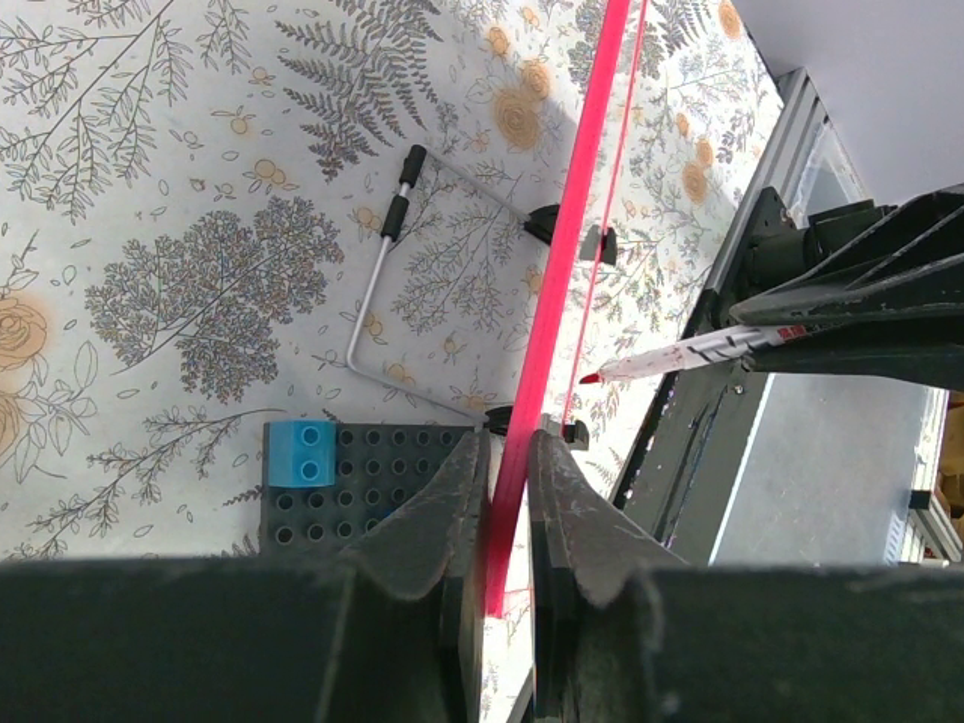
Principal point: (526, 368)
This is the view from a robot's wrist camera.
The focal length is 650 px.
Using the camera's axis convention (x right, y down, z forward), give the vector in cm that goes from the gripper's fingertips to the black grip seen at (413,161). (-6.7, -14.6, 25.0)
